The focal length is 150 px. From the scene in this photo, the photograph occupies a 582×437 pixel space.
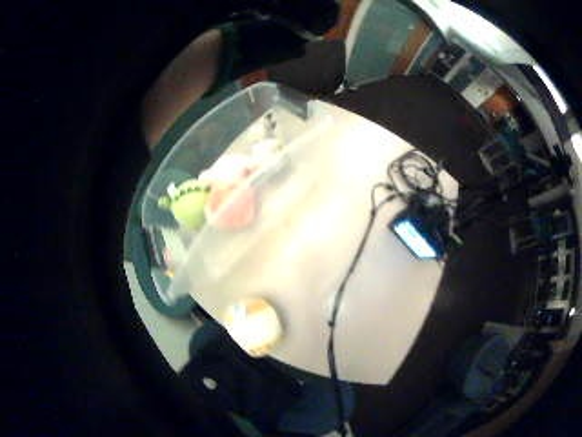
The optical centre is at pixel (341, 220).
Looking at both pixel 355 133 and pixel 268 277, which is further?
pixel 355 133

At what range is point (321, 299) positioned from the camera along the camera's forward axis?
0.328 metres

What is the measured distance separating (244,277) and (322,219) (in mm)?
262

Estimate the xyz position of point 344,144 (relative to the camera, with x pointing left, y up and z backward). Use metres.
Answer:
(-0.012, 0.250, -0.454)

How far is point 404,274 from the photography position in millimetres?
359

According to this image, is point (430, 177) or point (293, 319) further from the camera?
point (430, 177)

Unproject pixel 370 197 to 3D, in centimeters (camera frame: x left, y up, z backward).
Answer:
(-8.1, 6.3, -41.0)

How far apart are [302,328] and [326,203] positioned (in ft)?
1.098

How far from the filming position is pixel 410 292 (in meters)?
0.341

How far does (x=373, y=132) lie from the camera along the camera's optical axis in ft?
1.596

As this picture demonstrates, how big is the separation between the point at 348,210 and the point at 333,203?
0.141 feet

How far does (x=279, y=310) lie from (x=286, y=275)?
0.314 feet

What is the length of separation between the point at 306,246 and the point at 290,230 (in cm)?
5.9

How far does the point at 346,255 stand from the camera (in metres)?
0.362

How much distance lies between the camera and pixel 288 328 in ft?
0.974

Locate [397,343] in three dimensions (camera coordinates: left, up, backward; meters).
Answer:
(-0.157, -0.342, -0.300)

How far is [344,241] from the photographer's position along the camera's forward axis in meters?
0.371

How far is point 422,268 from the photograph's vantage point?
1.205ft

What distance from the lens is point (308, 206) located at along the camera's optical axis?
1.251 ft

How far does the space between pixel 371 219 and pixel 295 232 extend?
0.199m
